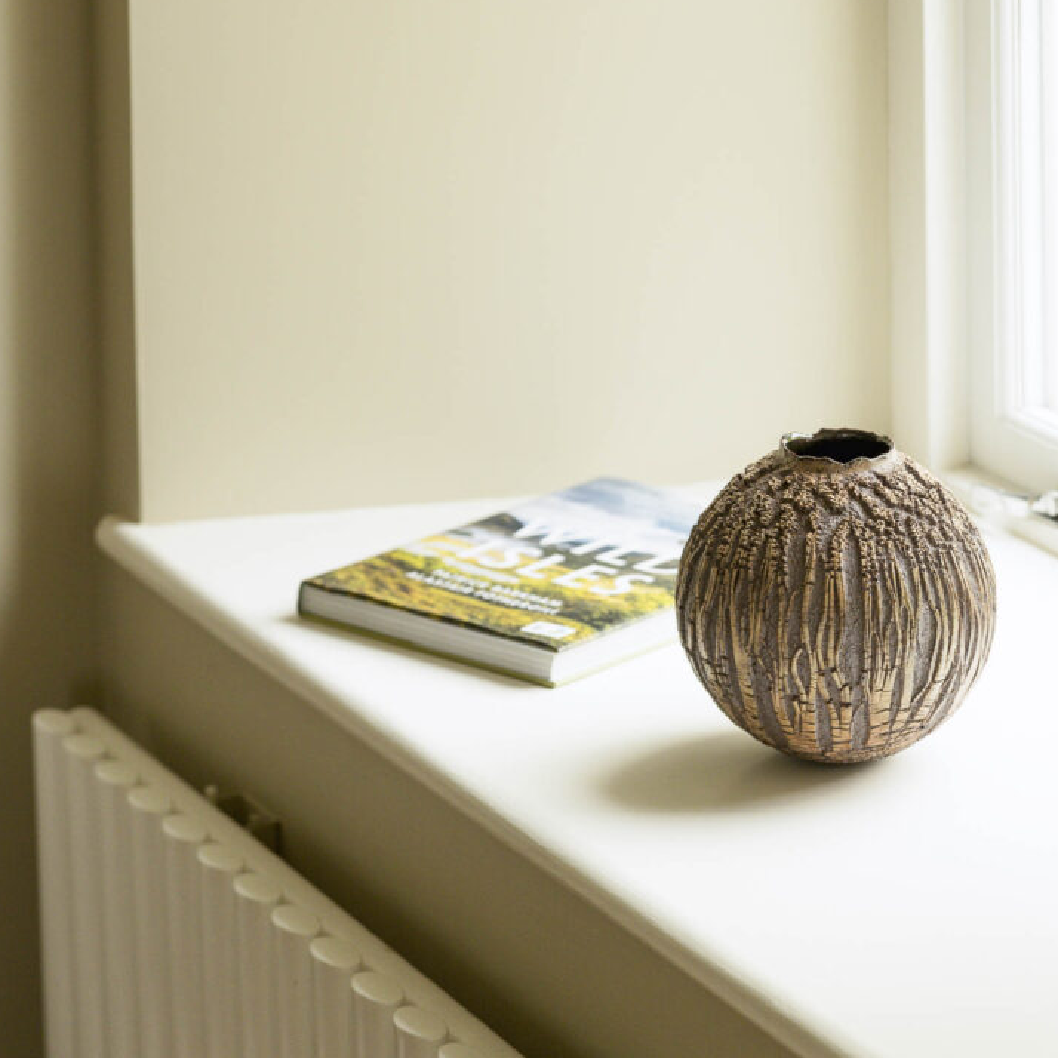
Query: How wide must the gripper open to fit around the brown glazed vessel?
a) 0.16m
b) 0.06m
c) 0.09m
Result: a
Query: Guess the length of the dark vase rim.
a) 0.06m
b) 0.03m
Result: a
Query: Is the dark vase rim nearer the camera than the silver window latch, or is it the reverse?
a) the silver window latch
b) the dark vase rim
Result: b
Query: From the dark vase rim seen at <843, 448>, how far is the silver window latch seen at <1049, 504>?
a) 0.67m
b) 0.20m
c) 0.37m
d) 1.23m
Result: c
